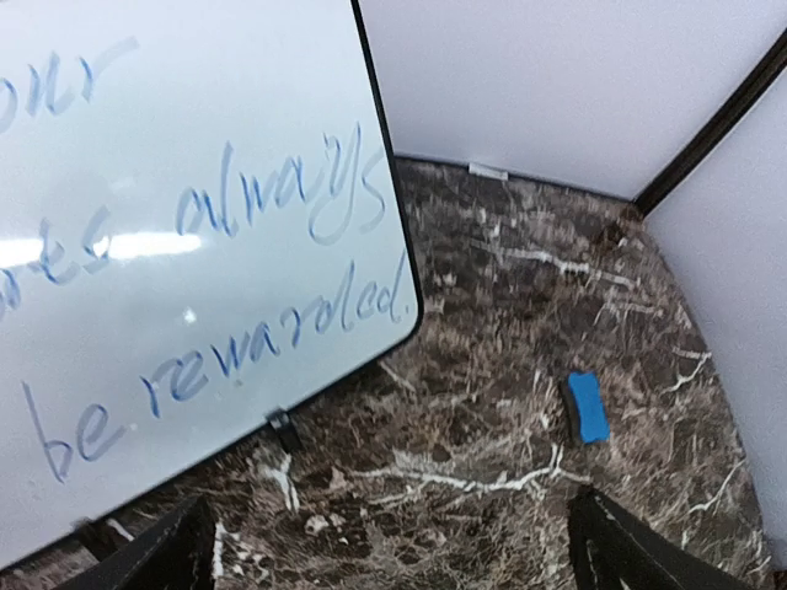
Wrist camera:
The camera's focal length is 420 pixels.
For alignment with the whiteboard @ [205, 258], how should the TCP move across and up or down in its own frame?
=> 3.9 inches to the left and 0.7 inches up
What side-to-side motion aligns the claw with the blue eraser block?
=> 7.1 inches to the right
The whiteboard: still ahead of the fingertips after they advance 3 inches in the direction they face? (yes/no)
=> Yes
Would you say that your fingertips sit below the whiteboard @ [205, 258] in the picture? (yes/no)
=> Yes
